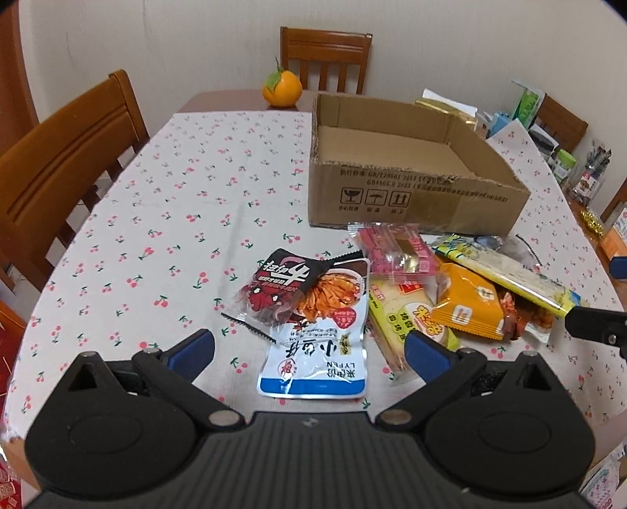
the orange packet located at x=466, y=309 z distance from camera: 21 cm
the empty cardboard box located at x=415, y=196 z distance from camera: 27 cm
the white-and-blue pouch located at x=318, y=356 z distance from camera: 19 cm
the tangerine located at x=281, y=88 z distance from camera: 50 cm
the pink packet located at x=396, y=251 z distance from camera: 24 cm
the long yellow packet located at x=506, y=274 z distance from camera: 23 cm
